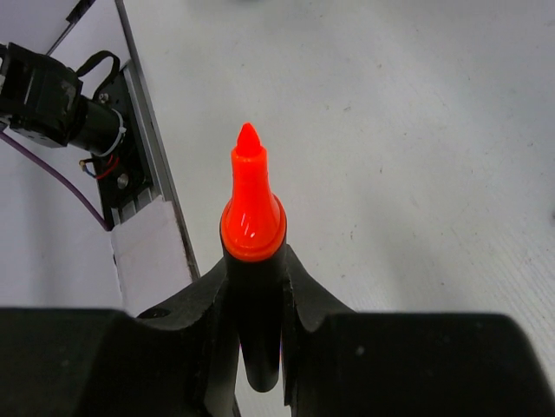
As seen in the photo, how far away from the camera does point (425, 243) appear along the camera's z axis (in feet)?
0.81

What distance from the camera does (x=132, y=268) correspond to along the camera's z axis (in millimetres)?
398

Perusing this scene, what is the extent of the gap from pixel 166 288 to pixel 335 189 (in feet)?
0.69

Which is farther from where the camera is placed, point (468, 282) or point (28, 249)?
point (28, 249)

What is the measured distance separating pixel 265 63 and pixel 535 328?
0.32 meters

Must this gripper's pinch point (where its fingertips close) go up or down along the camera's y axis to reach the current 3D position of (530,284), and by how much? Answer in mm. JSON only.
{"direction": "down", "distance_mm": 28}

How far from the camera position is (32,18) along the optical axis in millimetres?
585

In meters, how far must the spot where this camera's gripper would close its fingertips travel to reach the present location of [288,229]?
0.16

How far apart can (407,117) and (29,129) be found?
368 mm

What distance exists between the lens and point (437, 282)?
0.24m

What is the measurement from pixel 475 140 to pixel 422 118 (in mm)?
42

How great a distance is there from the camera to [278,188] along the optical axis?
0.32m

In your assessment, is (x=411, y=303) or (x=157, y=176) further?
(x=157, y=176)

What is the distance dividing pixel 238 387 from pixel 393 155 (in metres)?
0.24

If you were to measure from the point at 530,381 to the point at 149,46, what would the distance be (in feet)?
1.80

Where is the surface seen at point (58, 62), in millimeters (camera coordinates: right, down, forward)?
(-231, -159, 353)

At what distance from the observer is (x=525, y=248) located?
21.6cm

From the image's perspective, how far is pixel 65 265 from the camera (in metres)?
0.47

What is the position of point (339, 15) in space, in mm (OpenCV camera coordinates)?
(59, -191, 324)

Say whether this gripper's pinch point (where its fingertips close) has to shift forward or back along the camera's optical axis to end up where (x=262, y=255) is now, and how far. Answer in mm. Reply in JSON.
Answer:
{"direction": "back", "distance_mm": 65}

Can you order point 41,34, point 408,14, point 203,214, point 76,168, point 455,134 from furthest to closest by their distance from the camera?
point 41,34, point 76,168, point 203,214, point 408,14, point 455,134

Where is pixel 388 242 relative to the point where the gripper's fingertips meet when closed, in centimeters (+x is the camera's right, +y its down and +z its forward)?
(9.1, 0.6, 11.0)

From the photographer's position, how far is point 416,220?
0.25 m

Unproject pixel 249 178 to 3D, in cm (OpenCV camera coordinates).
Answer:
(-0.6, -0.8, 7.6)

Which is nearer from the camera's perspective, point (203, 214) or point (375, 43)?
point (375, 43)

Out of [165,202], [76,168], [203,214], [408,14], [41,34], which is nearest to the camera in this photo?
[408,14]

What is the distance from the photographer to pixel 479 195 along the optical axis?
23.5 centimetres
